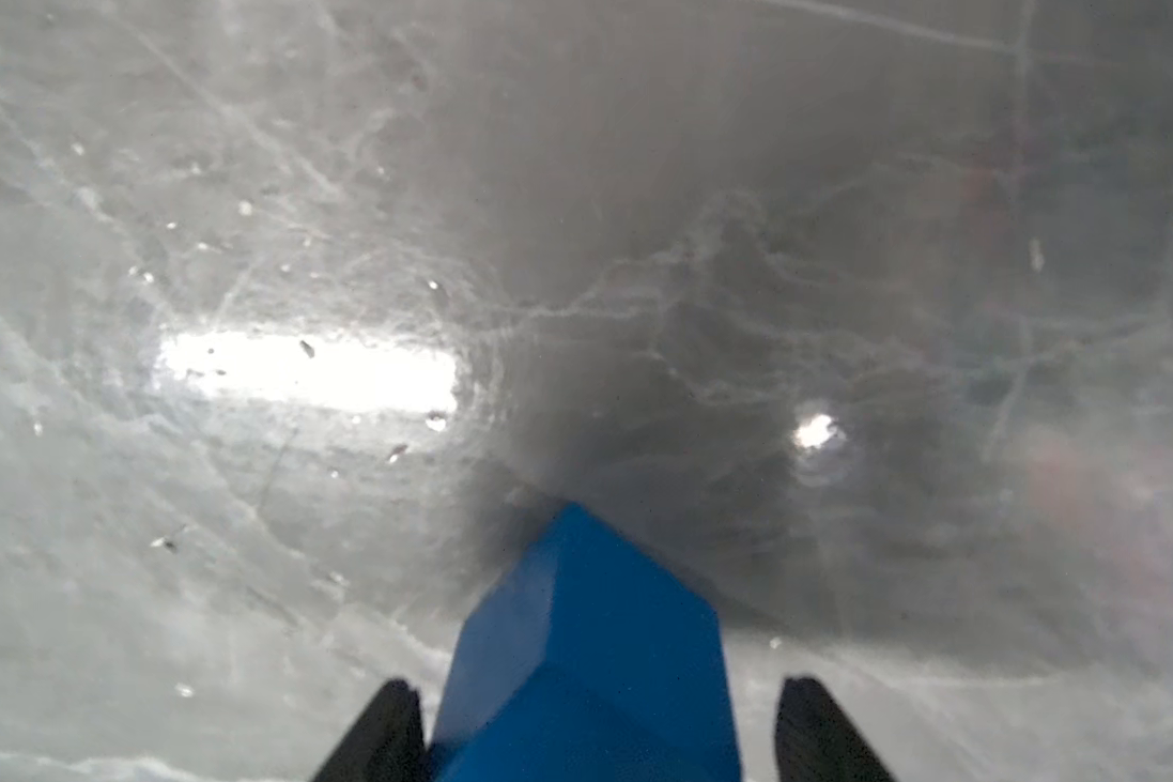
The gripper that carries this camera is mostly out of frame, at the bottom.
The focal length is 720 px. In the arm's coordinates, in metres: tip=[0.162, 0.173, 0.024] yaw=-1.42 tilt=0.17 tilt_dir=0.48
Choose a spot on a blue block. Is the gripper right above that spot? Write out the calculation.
Blue block: pixel (587, 719)
Where the gripper would land: (597, 734)
Error right in the picture ~ -0.001 m
Error up in the picture ~ 0.012 m
Picture right, in the arm's axes = (cos(yaw), sin(yaw)) = (cos(-1.42), sin(-1.42)) = (0.150, -0.989)
Picture up, in the arm's axes = (-sin(yaw), cos(yaw)) = (0.989, 0.150)
Move = error right * picture right + error up * picture up = -0.001 * (0.150, -0.989) + 0.012 * (0.989, 0.150) = (0.012, 0.003) m
Target = tip + move = (0.162, 0.173) + (0.012, 0.003) = (0.174, 0.176) m
Distance to move = sqrt(0.012**2 + 0.003**2) = 0.012 m
Lined up (within 0.02 m)? 0.012 < 0.02, so yes
